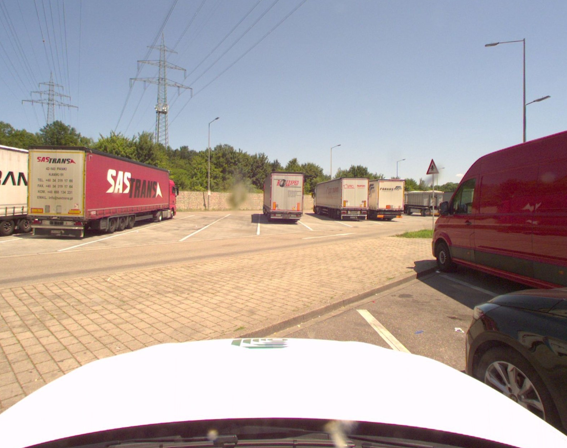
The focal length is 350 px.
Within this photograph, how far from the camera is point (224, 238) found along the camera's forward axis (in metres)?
16.8

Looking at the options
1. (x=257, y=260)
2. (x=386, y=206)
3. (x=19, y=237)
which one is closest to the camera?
(x=257, y=260)

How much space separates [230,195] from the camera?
5146 cm

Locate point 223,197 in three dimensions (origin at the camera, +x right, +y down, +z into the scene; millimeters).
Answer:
(-9058, -3897, 50422)

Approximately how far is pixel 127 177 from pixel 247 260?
13.2 metres

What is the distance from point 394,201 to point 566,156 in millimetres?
29601

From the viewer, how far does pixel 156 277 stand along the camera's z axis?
259 inches

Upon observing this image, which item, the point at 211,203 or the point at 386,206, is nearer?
the point at 386,206

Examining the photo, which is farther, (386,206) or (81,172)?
(386,206)

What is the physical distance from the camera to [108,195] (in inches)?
650

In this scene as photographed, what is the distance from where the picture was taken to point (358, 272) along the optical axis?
24.9ft

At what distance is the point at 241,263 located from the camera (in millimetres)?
8358

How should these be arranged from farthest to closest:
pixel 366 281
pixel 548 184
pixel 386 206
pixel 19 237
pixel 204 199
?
pixel 204 199 → pixel 386 206 → pixel 19 237 → pixel 366 281 → pixel 548 184

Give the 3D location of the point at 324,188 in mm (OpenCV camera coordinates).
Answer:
(4496, -4102, 40784)

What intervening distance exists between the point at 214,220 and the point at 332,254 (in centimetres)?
2012

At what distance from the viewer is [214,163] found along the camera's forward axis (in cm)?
5403

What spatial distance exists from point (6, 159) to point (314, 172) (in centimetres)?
6035

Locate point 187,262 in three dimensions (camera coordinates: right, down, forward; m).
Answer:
(-2.32, 0.91, 8.19)

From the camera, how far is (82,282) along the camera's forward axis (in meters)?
6.06

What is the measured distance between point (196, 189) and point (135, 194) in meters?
29.9

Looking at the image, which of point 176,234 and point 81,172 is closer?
point 81,172

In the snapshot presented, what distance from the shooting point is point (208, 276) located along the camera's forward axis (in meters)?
6.87

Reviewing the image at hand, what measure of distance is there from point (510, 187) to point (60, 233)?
52.6 feet
